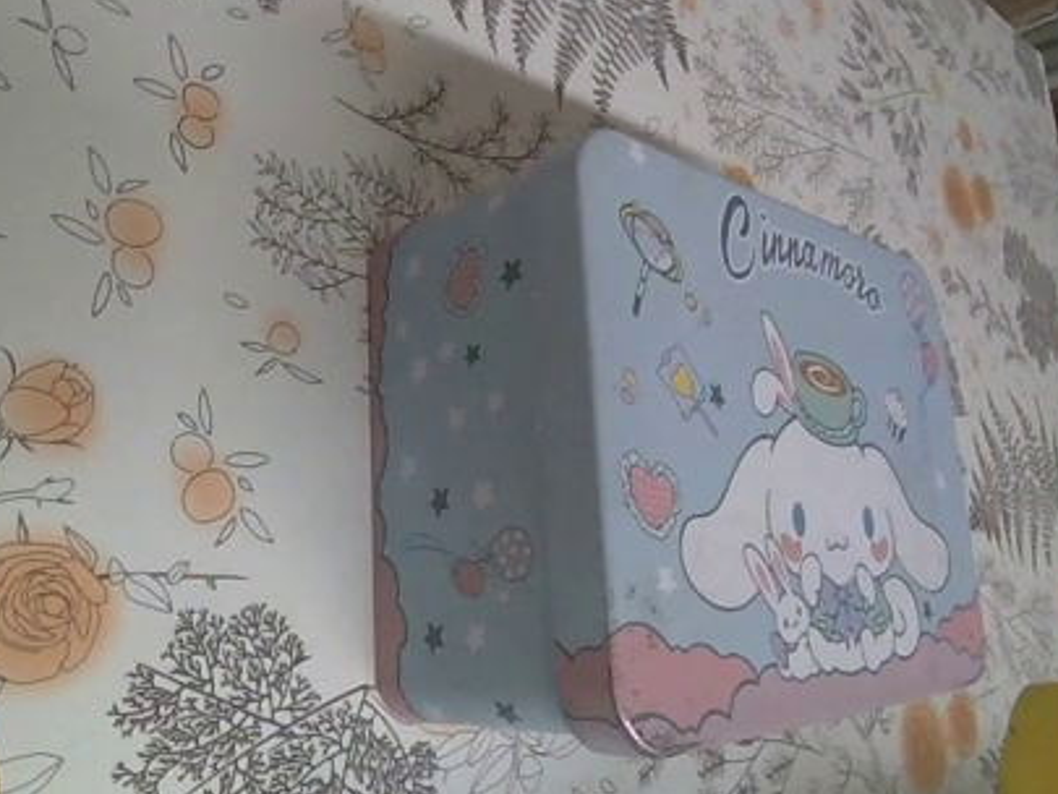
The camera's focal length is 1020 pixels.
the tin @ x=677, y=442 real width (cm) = 12.7
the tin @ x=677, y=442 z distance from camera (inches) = 8.4
